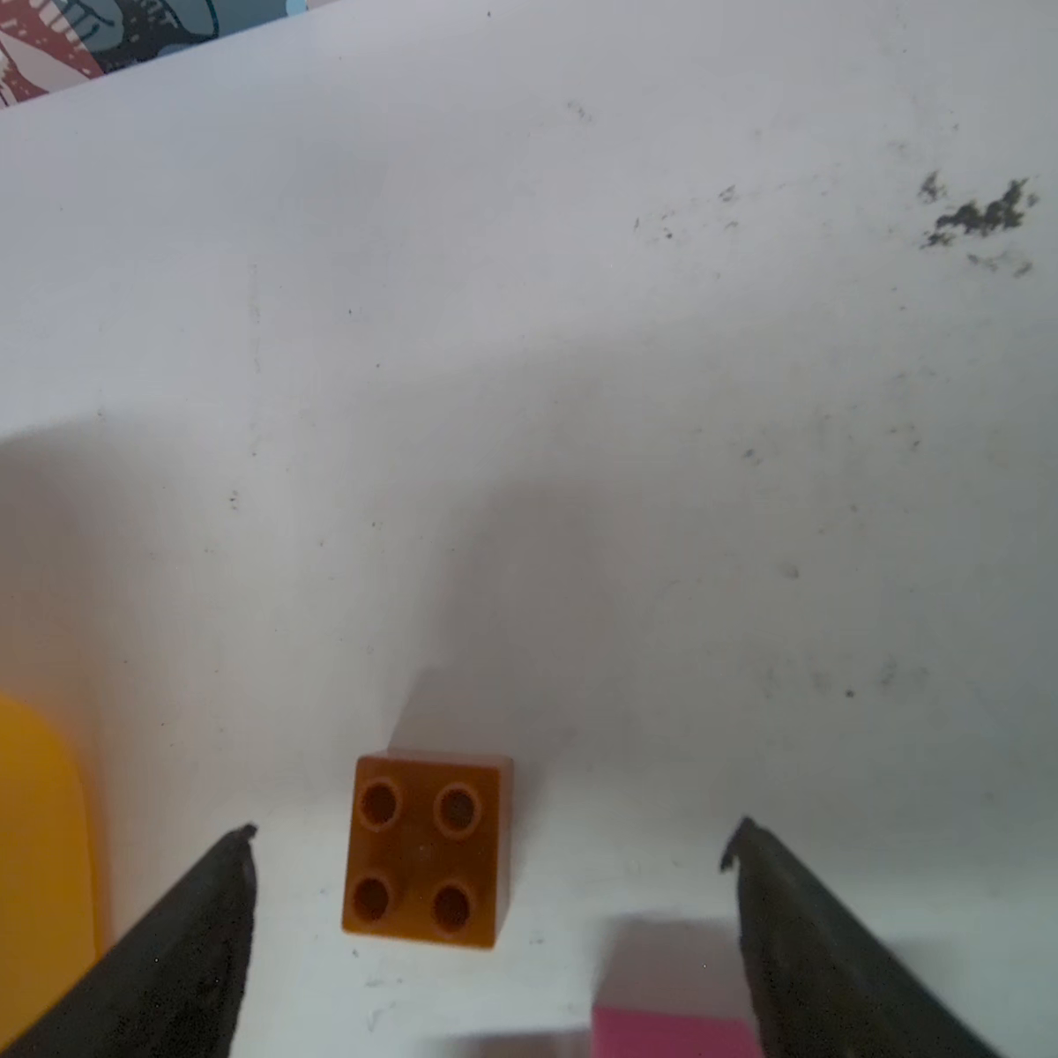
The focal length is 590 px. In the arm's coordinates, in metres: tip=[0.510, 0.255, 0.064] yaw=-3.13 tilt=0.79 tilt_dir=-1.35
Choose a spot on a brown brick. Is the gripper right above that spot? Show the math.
Brown brick: pixel (424, 853)
Going straight down, the gripper lands at: (538, 821)
Gap right in the image ~ -0.020 m
Gap up in the image ~ -0.004 m
Image right, in the arm's axes = (cos(yaw), sin(yaw)) = (cos(-3.13), sin(-3.13)) = (-1.000, -0.012)
Image up, in the arm's axes = (-sin(yaw), cos(yaw)) = (0.012, -1.000)
Move = gap right * image right + gap up * image up = -0.020 * (-1.000, -0.012) + (-0.004) * (0.012, -1.000) = (0.020, 0.004) m
New position = tip + move = (0.510, 0.255) + (0.020, 0.004) = (0.530, 0.259) m
Length of the move = sqrt(0.020**2 + 0.004**2) = 0.02040 m
Lined up (within 0.02 m)? 0.02040 >= 0.02, so no
